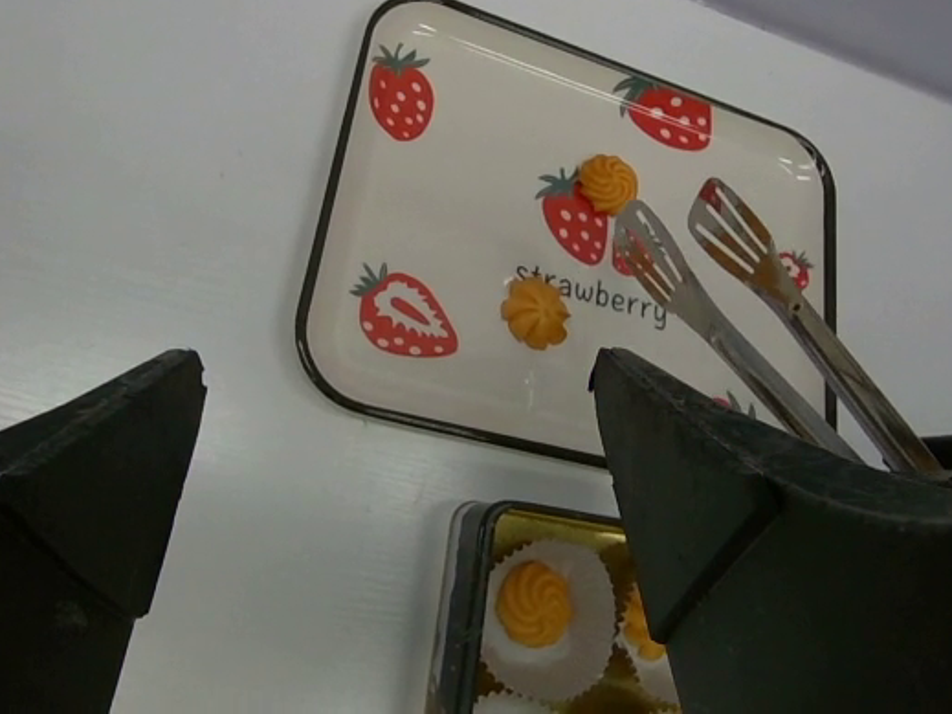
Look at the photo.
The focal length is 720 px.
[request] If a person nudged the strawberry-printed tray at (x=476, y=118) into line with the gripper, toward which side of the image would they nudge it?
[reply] Left.
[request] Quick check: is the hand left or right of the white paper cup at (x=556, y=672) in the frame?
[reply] Left.
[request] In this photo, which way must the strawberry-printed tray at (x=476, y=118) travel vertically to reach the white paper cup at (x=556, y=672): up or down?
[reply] Down.
